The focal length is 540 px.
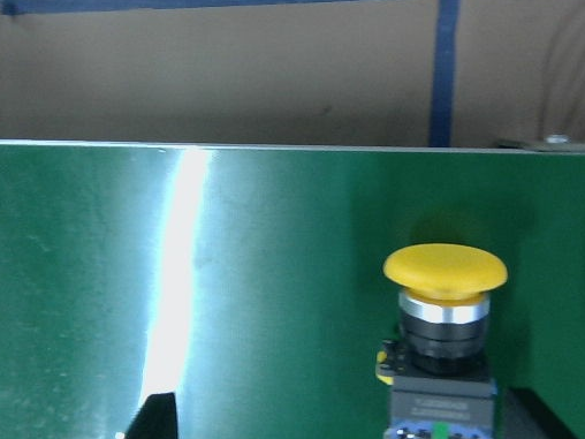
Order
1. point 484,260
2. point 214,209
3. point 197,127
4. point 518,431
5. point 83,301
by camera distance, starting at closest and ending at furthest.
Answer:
point 518,431 → point 484,260 → point 214,209 → point 83,301 → point 197,127

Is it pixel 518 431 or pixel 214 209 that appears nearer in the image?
pixel 518 431

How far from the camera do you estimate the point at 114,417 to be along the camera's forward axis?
24.2 cm

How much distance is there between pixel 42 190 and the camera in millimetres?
231

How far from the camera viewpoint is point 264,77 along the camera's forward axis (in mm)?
272

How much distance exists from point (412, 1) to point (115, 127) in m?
0.168

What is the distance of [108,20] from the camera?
285 mm

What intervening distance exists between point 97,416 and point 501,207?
0.195 meters

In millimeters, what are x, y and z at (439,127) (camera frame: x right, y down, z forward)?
(71, -44, 257)

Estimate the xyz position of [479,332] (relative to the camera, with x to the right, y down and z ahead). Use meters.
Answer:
(0.063, 0.038, 0.180)

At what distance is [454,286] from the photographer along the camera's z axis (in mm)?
174

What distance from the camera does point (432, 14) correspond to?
249mm

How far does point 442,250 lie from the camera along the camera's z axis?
0.192 m

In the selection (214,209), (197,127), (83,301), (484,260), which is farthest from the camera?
(197,127)

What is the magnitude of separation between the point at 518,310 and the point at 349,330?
0.063m

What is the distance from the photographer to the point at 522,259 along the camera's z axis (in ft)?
0.634

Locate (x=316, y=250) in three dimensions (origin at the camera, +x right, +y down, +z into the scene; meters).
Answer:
(0.009, 0.012, 0.210)

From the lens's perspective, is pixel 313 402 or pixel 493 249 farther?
pixel 313 402

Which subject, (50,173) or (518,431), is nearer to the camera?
(518,431)

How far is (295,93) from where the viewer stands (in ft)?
0.885

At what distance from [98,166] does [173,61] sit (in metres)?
0.086

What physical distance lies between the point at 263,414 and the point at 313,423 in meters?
0.022
